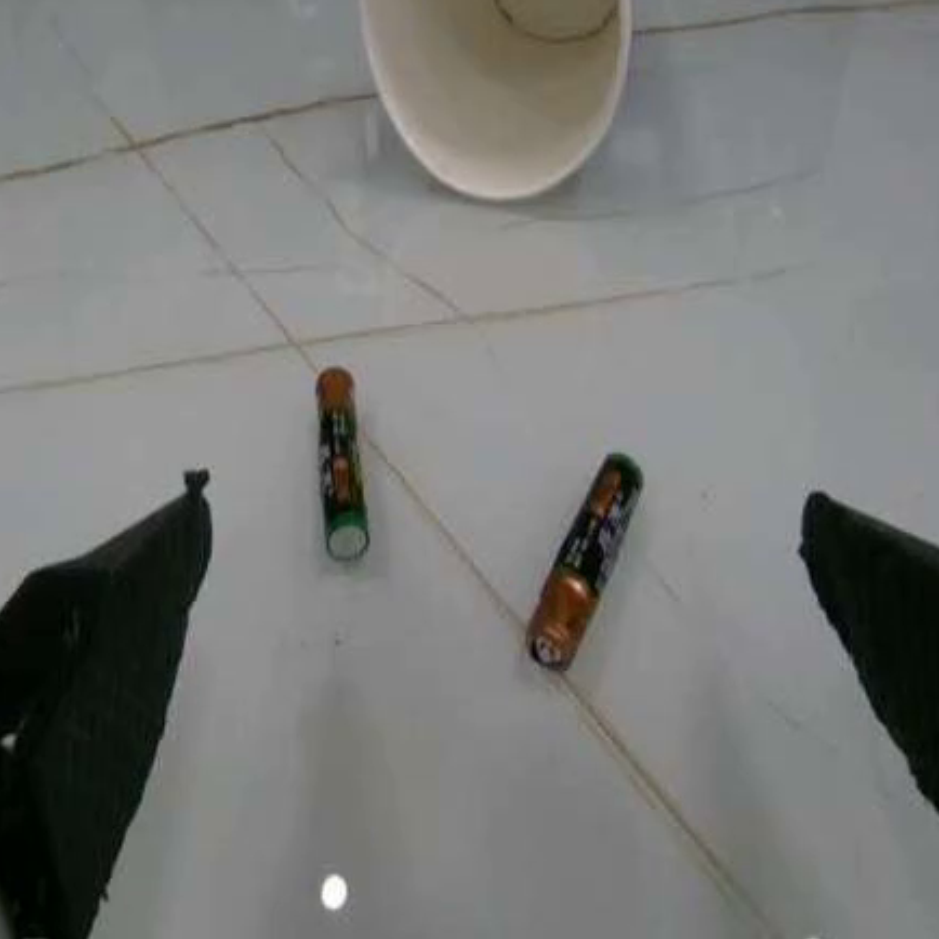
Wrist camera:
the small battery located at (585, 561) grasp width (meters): 0.01
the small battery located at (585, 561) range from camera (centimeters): 14
